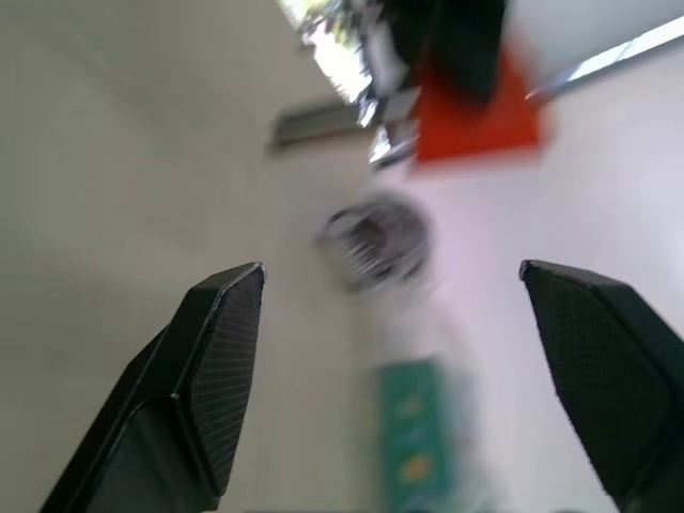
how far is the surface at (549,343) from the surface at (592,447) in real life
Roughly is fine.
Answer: about 2 cm
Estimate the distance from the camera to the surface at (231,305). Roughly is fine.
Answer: about 8 cm
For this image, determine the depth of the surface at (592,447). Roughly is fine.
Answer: about 7 cm
